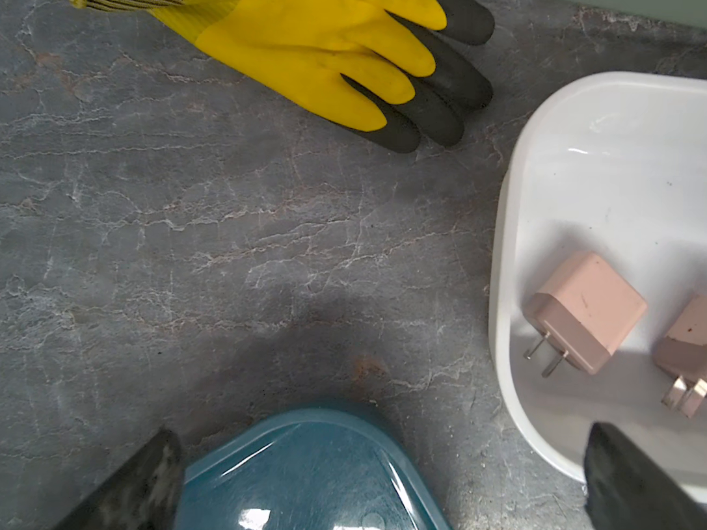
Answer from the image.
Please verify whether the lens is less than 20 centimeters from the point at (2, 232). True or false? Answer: False.
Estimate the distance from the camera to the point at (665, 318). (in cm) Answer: 23.5 centimeters.
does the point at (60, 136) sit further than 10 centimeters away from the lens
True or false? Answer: True.
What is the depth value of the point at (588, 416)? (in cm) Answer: 23.5 centimeters.
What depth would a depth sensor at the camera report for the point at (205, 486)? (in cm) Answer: 25.1 centimeters.
